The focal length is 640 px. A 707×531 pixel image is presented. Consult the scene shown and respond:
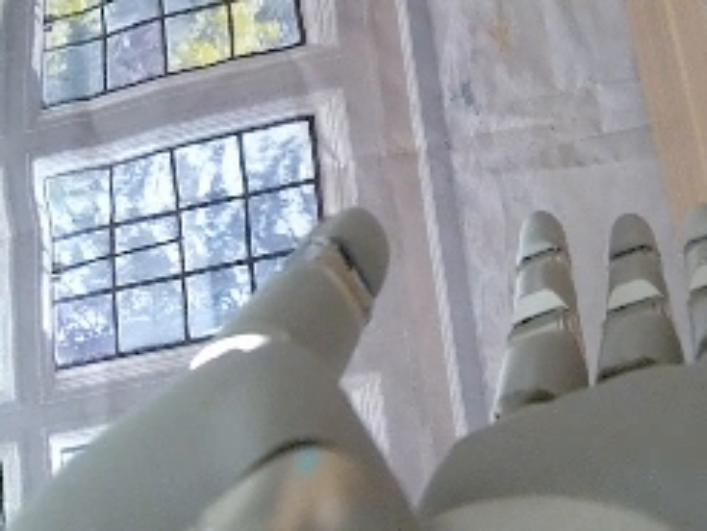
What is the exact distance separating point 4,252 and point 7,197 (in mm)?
48

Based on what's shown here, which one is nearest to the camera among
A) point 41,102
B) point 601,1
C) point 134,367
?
point 601,1

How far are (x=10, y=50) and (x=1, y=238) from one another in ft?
0.565

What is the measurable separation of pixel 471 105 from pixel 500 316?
0.175m

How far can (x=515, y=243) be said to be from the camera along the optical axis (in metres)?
0.539

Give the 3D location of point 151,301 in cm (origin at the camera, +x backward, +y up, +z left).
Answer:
(-64.7, -2.6, 16.6)

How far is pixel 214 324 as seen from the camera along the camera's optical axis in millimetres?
621

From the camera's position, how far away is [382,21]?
593 millimetres

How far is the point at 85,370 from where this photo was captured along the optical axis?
0.669 metres

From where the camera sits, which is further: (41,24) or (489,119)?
(41,24)

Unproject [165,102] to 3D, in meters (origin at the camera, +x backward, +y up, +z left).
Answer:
(-0.660, 0.142, 0.163)

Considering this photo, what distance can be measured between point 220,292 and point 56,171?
0.206 meters

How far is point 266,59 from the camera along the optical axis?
0.626m

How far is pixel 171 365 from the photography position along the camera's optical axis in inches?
24.92

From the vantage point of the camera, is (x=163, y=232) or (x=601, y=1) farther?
(x=163, y=232)

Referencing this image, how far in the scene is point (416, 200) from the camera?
0.568m

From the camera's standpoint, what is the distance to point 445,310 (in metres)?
0.552

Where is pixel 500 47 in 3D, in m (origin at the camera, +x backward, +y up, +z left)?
(-0.559, 0.182, -0.134)

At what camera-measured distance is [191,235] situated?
637mm

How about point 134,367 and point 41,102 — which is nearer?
point 134,367

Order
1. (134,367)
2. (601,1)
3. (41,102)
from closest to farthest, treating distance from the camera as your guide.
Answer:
(601,1) < (134,367) < (41,102)

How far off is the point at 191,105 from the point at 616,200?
0.399 m

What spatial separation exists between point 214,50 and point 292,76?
81 mm
